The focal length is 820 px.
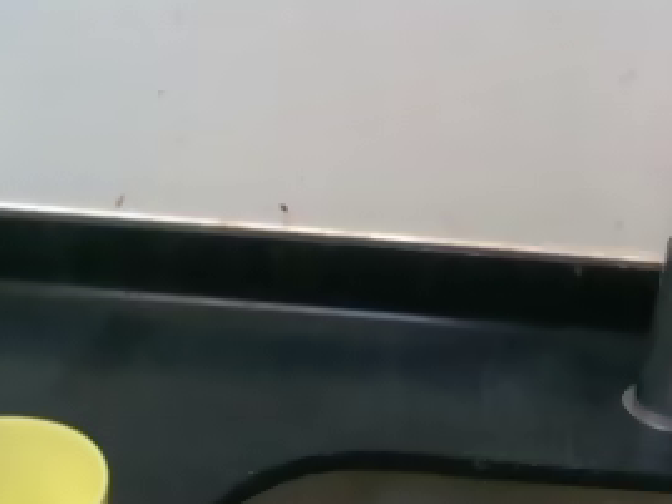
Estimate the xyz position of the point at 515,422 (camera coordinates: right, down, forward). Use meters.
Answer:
(0.087, 0.083, 0.387)

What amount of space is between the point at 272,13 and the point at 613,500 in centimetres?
30.2

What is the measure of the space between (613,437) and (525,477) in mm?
51

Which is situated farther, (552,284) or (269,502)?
(552,284)

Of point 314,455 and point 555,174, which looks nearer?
point 314,455

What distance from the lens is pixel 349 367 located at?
43.2 cm

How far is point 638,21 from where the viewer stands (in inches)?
16.73

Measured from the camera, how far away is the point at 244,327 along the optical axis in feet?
1.543

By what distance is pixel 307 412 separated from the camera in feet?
1.301

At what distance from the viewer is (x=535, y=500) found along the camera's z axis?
363mm

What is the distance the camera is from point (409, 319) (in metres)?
0.481

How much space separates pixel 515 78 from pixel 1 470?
31.4 centimetres

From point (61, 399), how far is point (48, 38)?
0.653 feet

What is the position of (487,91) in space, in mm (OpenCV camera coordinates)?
(84, -87, 449)

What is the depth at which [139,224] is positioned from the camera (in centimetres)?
49.4

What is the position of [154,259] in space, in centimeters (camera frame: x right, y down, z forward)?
(-10.4, 0.5, 49.7)

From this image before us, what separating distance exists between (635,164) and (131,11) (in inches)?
11.28

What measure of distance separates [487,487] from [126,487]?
0.156 m

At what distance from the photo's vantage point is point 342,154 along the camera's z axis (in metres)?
0.473

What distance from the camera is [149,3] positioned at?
0.459 metres

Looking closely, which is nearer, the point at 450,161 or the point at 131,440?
the point at 131,440
